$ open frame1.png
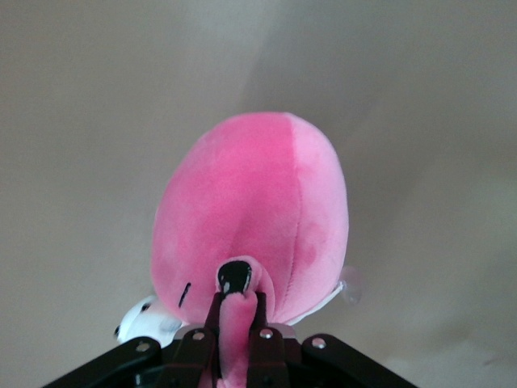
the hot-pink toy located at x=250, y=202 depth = 7.0 inches.
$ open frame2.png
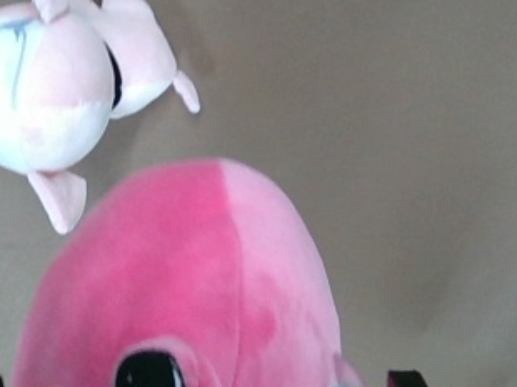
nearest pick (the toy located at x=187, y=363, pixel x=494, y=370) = The toy located at x=187, y=363.
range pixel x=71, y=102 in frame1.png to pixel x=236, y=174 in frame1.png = 13.0 inches.
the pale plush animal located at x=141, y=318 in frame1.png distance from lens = 14.5 inches.
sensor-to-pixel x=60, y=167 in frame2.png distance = 15.7 inches.
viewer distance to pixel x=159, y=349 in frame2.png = 7.3 inches.
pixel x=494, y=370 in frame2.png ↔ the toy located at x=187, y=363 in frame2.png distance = 23.1 inches.
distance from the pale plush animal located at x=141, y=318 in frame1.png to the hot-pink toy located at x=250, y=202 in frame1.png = 10.7 inches.
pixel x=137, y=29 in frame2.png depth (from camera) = 18.2 inches.
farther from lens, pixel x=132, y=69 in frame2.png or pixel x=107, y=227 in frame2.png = Pixel x=132, y=69 in frame2.png.
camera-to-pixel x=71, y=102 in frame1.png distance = 15.7 inches.
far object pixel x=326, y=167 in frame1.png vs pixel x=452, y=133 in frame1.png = Pixel x=452, y=133 in frame1.png.
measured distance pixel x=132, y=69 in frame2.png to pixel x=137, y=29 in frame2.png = 1.5 inches.
